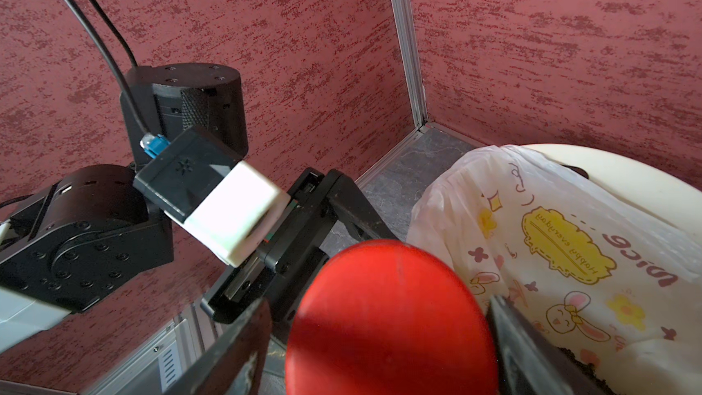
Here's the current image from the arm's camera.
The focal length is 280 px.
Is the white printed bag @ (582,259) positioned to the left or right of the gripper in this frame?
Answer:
The white printed bag @ (582,259) is positioned to the gripper's right.
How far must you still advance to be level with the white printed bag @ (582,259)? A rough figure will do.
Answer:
Counting only the direction the gripper points, the white printed bag @ (582,259) is ahead of the jaw tips by 0.18 m.
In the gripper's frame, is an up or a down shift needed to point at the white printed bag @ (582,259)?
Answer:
In the gripper's own frame, the vertical direction toward the white printed bag @ (582,259) is down.
